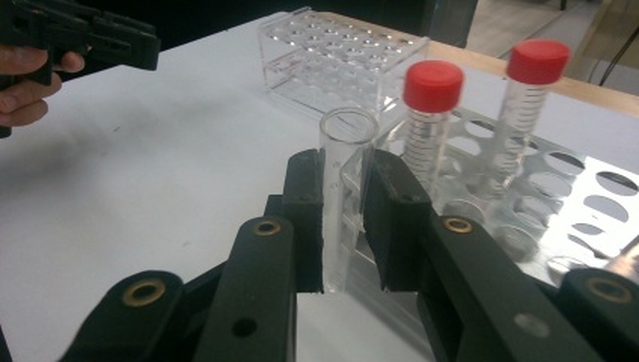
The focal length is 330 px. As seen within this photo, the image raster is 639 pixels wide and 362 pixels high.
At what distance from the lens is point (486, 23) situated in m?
2.492

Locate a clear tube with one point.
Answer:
(344, 193)

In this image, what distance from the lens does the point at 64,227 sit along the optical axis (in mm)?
245

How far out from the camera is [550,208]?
0.151 metres

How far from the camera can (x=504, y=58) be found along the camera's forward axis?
203.6cm

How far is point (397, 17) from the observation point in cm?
139.8

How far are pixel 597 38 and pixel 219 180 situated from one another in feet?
4.999

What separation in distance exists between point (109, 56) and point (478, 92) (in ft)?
1.185

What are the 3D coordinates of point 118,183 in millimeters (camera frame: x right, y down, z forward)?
(-171, 2, 278)

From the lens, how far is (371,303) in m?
0.197

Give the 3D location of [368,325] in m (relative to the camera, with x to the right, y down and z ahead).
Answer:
(0.028, 0.083, 0.188)

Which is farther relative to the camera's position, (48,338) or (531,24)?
(531,24)

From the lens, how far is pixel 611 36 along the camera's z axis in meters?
1.157

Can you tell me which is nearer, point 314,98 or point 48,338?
point 48,338

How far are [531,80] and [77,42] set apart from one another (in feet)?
0.838

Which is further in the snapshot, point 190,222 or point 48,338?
point 190,222

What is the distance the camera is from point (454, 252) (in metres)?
0.061

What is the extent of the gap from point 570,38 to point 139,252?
295.9 cm
